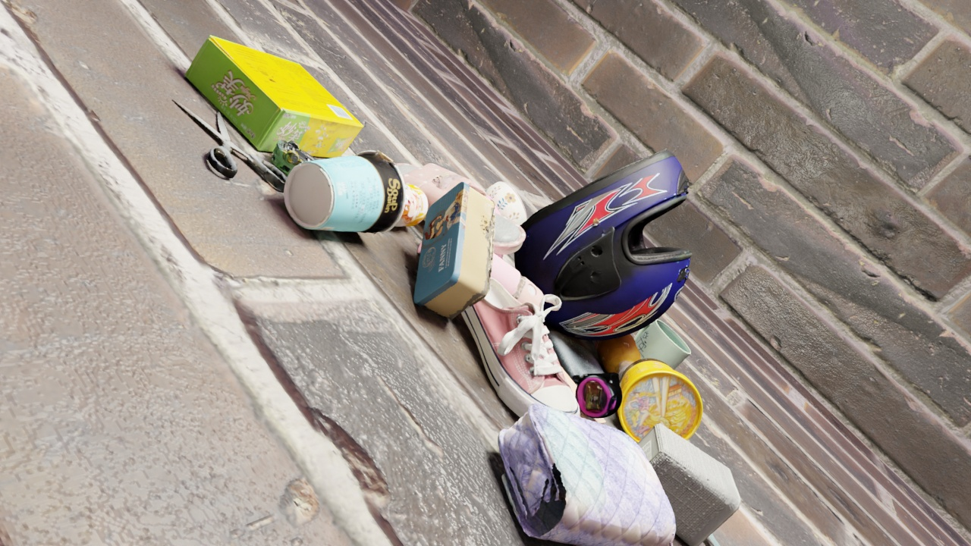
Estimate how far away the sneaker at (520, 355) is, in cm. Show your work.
Opposite edges: (491, 279), (544, 404)
Actual size parallel to the image plane ~ 16.7 cm
Size in the image = sqrt((544 - 491)**2 + (404 - 279)**2) = 136 px
Focal length ~ 700 px
Distance = focal length * actual size / size in the image = 700 * 16.7 / 136 = 86.0 cm
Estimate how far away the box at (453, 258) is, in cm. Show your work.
Opposite edges: (465, 182), (446, 317)
Actual size parallel to the image plane ~ 17.6 cm
Size in the image = sqrt((465 - 446)**2 + (317 - 182)**2) = 136 px
Distance = focal length * actual size / size in the image = 700 * 17.6 / 136 = 90.6 cm
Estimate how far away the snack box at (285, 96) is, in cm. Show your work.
Opposite edges: (211, 35), (337, 156)
Actual size parallel to the image plane ~ 25.0 cm
Size in the image = sqrt((337 - 211)**2 + (156 - 35)**2) = 175 px
Distance = focal length * actual size / size in the image = 700 * 25.0 / 175 = 100.0 cm
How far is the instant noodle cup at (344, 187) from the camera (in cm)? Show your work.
Opposite edges: (283, 191), (404, 191)
Actual size parallel to the image plane ~ 14.7 cm
Size in the image = 404 - 283 = 121 px
Distance = focal length * actual size / size in the image = 700 * 14.7 / 121 = 85.0 cm
